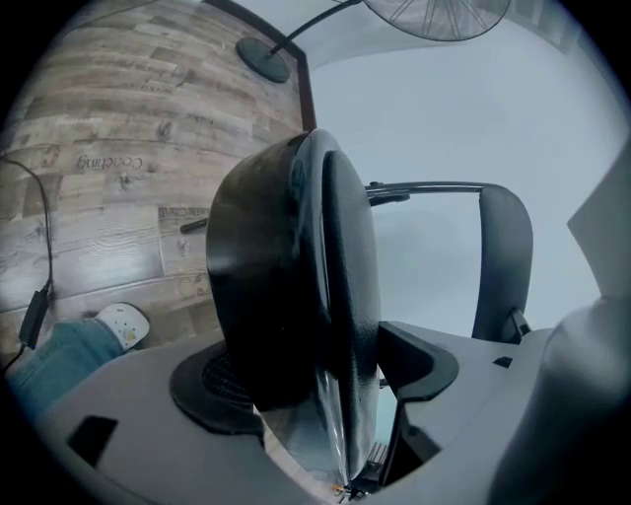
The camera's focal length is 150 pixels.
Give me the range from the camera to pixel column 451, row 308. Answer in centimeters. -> Somewhere near 49.2 centimeters.
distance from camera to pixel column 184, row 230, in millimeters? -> 341 millimeters or so.
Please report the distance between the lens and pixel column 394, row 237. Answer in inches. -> It's roughly 24.2 inches from the lens.
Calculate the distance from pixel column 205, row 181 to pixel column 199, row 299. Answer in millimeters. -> They're about 365 millimeters apart.
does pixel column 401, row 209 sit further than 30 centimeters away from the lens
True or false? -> True
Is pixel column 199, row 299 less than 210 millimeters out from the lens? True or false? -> False
